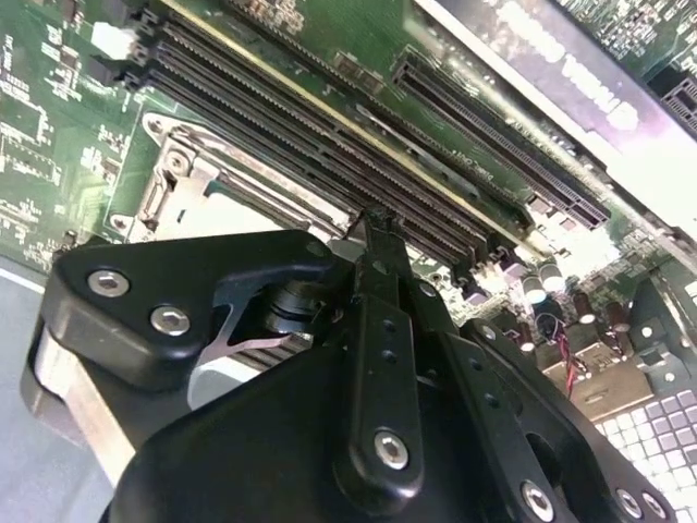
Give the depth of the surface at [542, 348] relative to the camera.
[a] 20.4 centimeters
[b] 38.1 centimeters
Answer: [a]
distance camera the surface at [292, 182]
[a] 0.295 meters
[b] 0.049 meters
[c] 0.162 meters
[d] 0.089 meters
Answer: [c]
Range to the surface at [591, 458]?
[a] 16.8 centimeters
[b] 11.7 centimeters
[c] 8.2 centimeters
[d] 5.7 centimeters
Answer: [c]
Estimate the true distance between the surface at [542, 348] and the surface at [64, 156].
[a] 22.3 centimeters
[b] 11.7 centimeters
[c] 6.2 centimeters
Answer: [a]
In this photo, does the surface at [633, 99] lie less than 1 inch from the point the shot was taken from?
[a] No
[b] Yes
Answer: [a]
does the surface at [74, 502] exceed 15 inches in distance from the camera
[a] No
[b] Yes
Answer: [a]
